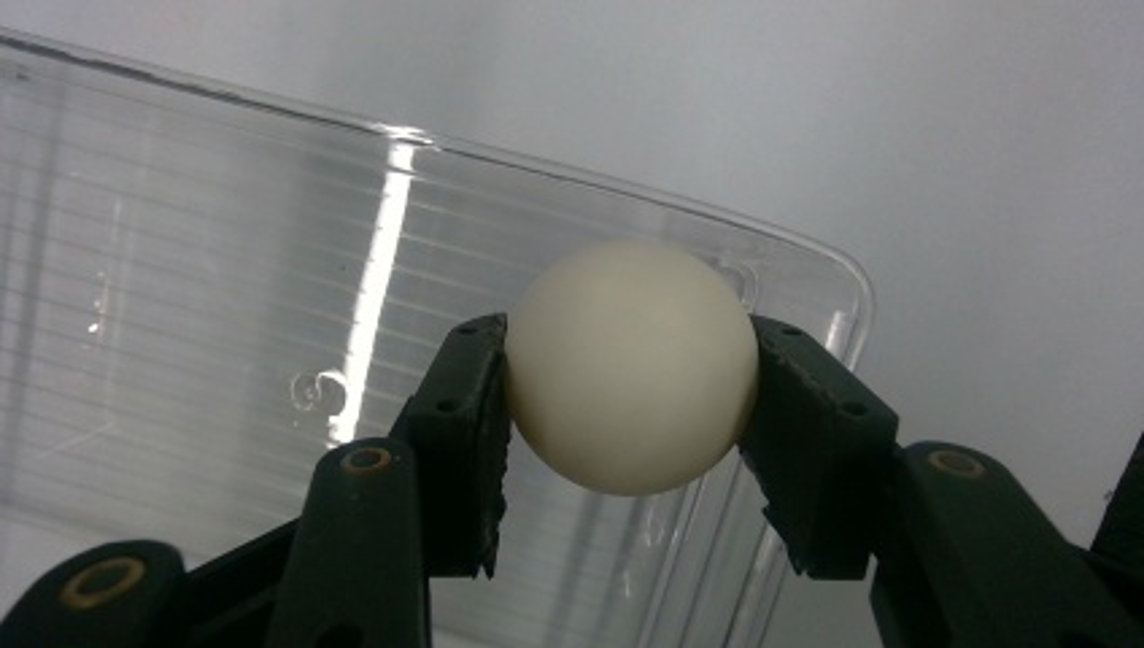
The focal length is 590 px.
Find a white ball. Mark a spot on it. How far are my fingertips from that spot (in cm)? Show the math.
Where the fingertips would meet: at (625, 357), depth ≈ 11.2 cm
White ball: at (630, 344), depth ≈ 8.3 cm
Forward = object depth - fingertip depth = 8.3 - 11.2 = -2.9 cm
Right of the fingertips ≈ -0.2 cm
Down from the fingertips ≈ -0.4 cm
Straight-line distance = sqrt(forward^2 + right^2 + down^2) = sqrt((-2.9)^2 + (-0.2)^2 + (-0.4)^2) = 2.9 cm
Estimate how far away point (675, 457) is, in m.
0.084
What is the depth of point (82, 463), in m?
0.201
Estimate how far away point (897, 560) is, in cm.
6.7
